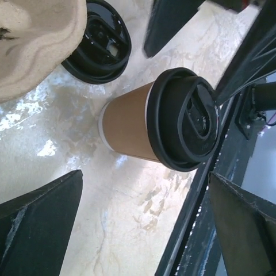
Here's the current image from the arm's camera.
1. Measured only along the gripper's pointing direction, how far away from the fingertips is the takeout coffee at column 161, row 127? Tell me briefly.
The takeout coffee at column 161, row 127 is 0.035 meters ahead.
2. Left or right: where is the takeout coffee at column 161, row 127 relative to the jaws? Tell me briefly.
From what I can see, right.
